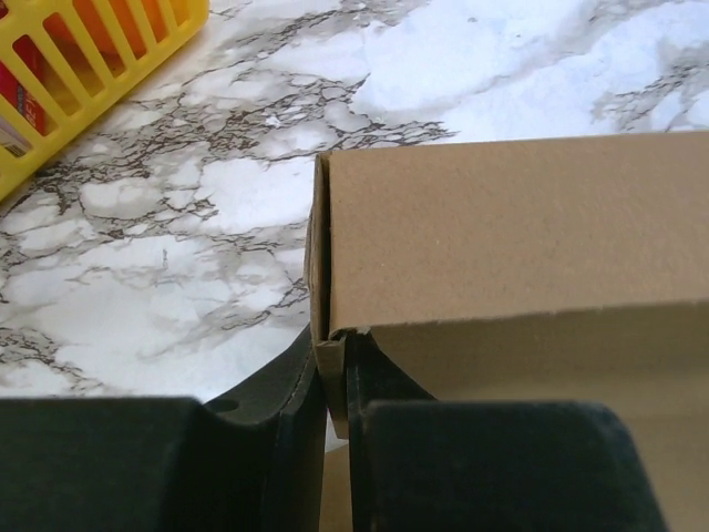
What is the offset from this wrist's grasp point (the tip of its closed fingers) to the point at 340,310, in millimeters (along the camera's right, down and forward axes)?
(3, -11, -69)

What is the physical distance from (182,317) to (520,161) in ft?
0.491

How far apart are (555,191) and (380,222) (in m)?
0.038

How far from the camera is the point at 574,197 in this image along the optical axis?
0.090 m

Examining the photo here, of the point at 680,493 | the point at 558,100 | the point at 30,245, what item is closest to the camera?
the point at 680,493

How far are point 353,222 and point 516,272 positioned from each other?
3.4cm

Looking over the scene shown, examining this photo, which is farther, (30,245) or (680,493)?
(30,245)

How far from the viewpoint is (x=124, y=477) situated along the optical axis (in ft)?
0.100

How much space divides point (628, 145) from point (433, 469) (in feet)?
0.317

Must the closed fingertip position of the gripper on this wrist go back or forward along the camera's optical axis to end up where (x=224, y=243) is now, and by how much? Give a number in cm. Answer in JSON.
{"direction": "forward", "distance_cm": 4.9}

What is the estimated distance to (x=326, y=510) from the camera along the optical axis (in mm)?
156

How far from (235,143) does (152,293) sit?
0.276 ft

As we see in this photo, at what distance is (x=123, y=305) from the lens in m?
0.188

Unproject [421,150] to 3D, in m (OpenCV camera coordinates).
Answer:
(0.015, -0.028, 0.101)

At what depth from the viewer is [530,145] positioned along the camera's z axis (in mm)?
99

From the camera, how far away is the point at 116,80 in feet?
0.688

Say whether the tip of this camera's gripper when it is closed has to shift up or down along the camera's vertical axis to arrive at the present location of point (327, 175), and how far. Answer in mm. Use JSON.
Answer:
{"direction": "up", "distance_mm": 41}

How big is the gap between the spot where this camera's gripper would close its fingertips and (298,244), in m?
0.061

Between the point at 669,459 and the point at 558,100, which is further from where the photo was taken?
the point at 558,100

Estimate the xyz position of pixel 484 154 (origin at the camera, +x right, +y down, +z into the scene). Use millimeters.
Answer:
(29, -27, 99)

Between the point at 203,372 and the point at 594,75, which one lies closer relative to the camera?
the point at 203,372

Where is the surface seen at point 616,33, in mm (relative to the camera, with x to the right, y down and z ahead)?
(146, -133, 241)

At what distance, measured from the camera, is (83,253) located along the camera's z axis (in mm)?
198

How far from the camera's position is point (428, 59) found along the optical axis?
23.6 cm

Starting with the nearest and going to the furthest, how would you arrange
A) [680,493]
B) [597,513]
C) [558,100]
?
[597,513] → [680,493] → [558,100]

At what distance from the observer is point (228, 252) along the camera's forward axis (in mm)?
197
